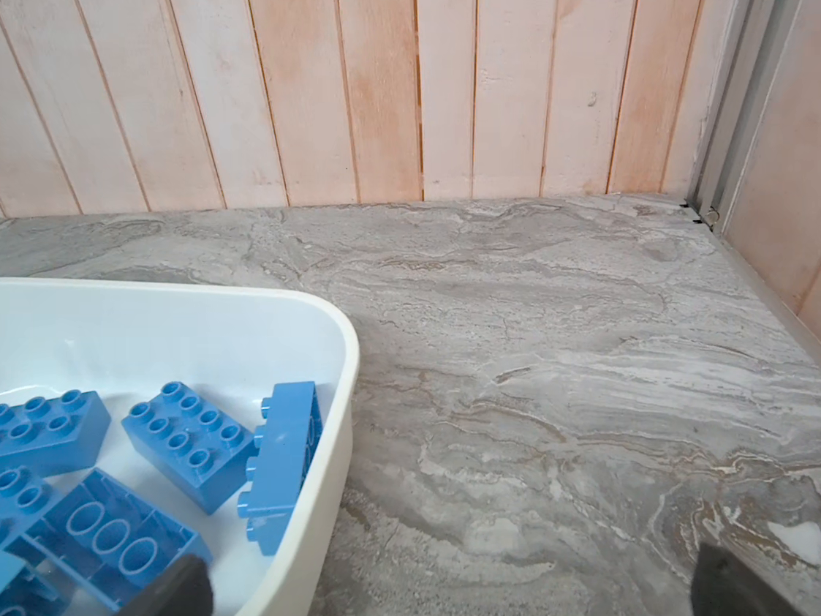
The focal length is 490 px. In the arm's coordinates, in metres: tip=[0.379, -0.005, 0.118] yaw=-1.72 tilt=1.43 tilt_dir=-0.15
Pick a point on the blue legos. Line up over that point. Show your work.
Blue legos: at (186, 431)
Going straight down, the gripper lands: below the picture
Error right in the picture ≈ -0.121 m
Error up in the picture ≈ 0.109 m
Picture right, in the arm's axes = (cos(yaw), sin(yaw)) = (cos(-1.72), sin(-1.72)) = (-0.149, -0.989)
Picture up, in the arm's axes = (-sin(yaw), cos(yaw)) = (0.989, -0.149)
Move = error right × picture right + error up × picture up = -0.121 × (-0.149, -0.989) + 0.109 × (0.989, -0.149) = (0.126, 0.103) m
Target = tip + move = (0.379, -0.005) + (0.126, 0.103) = (0.505, 0.098) m
Length of the move = √(0.126² + 0.103²) = 0.163 m
Lined up already (within 0.02 m)? 0.163 ≥ 0.02, so no
